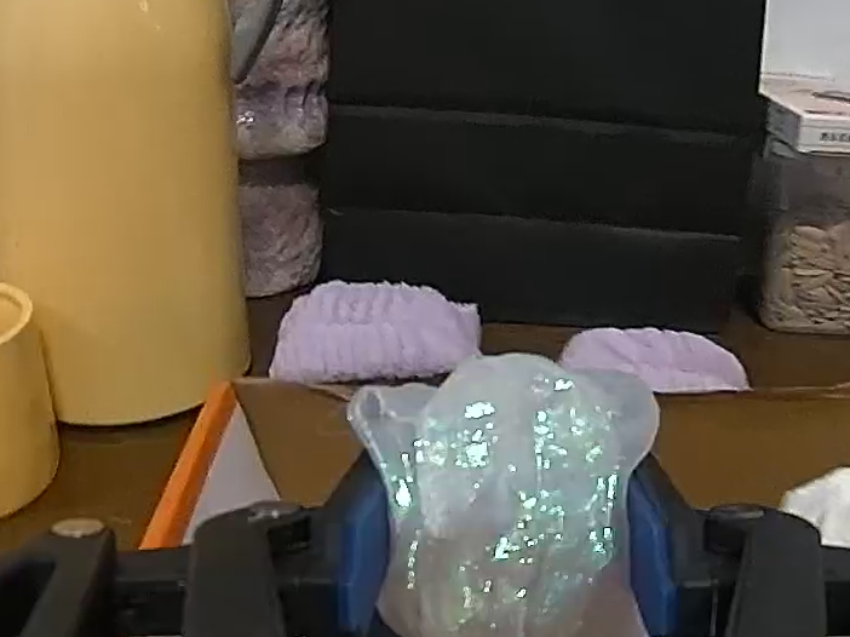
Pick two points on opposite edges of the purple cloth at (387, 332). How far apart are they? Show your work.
Actual size: about 9.6 cm
Endpoints: (279, 332), (478, 332)
Size in the image = 478 - 279 = 199 px
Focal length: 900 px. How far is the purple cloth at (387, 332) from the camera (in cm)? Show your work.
Distance from the camera = focal length * actual size / size in the image = 900 * 9.6 / 199 = 43.4 cm
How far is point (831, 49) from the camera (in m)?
0.613
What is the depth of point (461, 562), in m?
0.131
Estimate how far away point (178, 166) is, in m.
0.394
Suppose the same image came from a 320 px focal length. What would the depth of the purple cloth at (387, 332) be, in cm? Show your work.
Distance from the camera = focal length * actual size / size in the image = 320 * 9.6 / 199 = 15.4 cm
